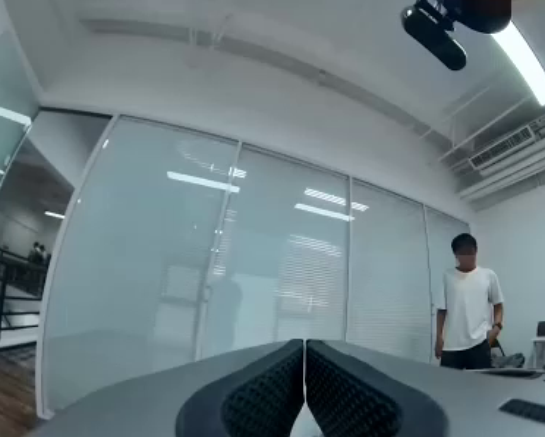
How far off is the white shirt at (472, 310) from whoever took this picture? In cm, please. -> About 117.7 centimeters.
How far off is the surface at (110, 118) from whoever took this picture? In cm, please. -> About 169.8 centimeters.
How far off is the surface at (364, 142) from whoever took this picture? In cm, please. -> About 237.4 centimeters.
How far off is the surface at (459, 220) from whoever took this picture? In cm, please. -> About 250.9 centimeters.
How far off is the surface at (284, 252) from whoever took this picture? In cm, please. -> About 169.4 centimeters.
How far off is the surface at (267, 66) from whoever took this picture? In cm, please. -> About 236.2 centimeters.
